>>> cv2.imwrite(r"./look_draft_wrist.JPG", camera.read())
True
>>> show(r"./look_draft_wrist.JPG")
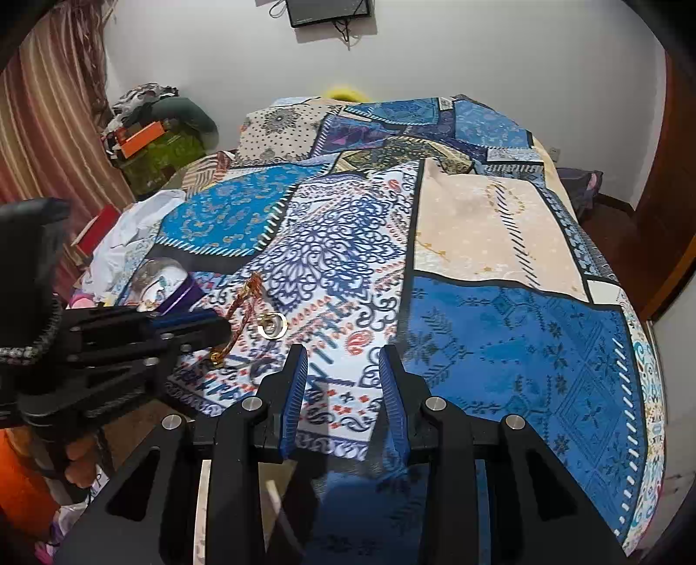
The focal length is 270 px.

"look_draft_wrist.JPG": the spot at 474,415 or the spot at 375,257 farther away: spot at 375,257
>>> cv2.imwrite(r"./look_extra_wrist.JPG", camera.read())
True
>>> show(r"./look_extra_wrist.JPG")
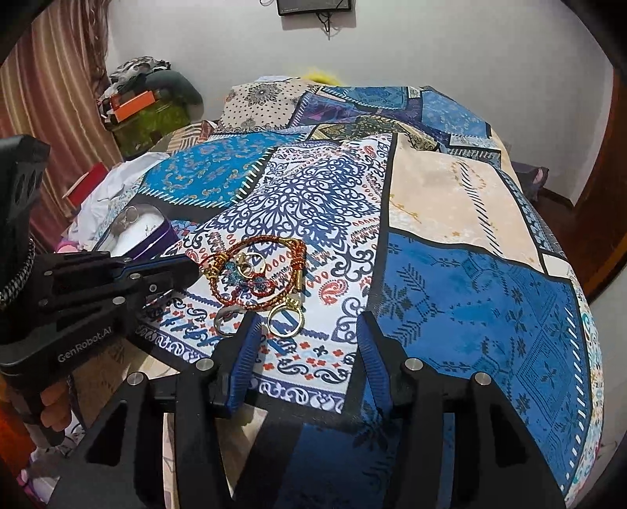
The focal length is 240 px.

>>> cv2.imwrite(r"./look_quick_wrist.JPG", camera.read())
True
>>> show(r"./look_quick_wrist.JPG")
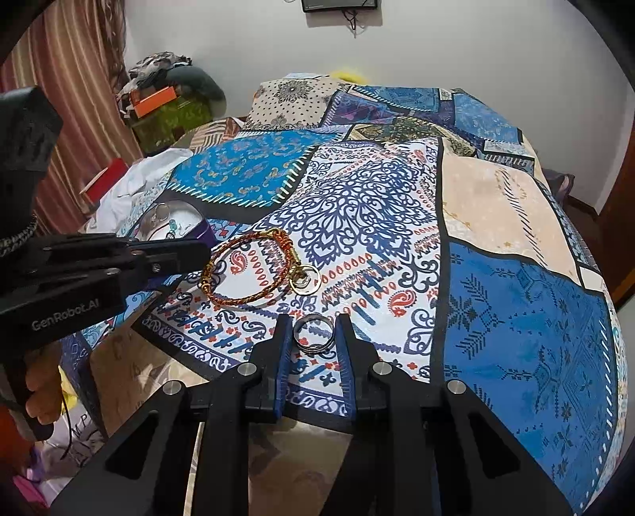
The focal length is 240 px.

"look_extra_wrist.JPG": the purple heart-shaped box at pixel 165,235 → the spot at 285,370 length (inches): 7
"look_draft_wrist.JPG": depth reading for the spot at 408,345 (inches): 6
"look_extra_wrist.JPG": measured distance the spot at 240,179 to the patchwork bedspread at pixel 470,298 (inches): 11
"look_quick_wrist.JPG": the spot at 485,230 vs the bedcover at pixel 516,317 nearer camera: bedcover at pixel 516,317
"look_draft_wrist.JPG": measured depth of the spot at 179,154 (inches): 53
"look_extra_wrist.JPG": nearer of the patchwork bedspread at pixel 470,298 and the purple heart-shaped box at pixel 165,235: patchwork bedspread
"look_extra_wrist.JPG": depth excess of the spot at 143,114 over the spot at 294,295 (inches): 37
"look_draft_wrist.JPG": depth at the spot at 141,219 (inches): 30
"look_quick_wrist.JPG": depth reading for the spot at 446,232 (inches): 6
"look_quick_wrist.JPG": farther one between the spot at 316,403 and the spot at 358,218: spot at 358,218
